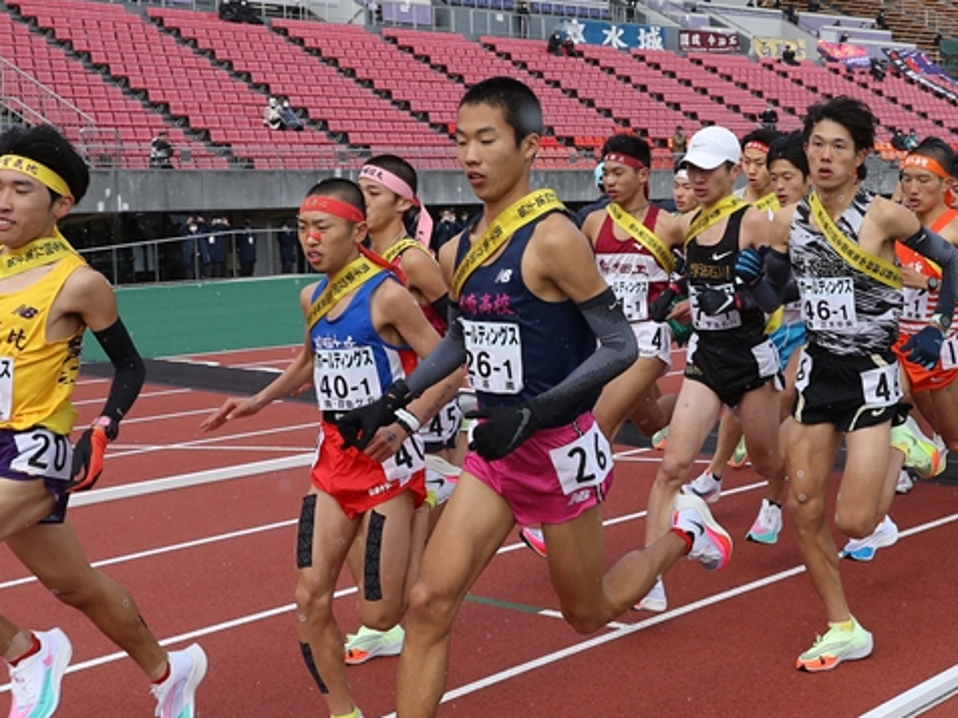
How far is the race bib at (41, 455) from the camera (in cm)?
500.0
